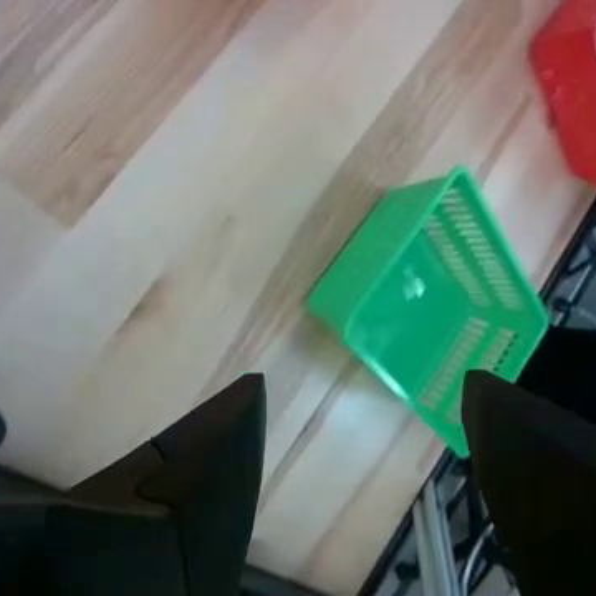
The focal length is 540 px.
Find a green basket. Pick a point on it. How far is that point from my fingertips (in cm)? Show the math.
Where the fingertips would meet: pixel (364, 397), depth ≈ 11.0 cm
Green basket: pixel (426, 297), depth ≈ 36.8 cm
Ahead = object depth − fingertip depth = 36.8 − 11.0 = 25.8 cm
Right of the fingertips ≈ 6.6 cm
Down from the fingertips ≈ -2.4 cm
Total distance = √(ahead² + right² + down²) = √(25.8² + 6.6² + (-2.4)²) = 26.7 cm
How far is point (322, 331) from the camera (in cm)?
32.1
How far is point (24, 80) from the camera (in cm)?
20.3
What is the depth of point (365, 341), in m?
0.343
